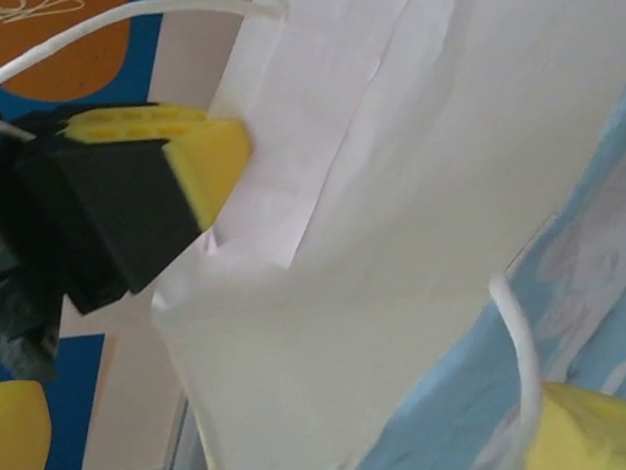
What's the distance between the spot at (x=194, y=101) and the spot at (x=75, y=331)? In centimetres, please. 29.7 cm
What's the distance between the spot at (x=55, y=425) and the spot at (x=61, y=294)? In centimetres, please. 57.3 cm
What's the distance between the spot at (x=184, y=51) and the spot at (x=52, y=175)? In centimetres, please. 44.4 cm
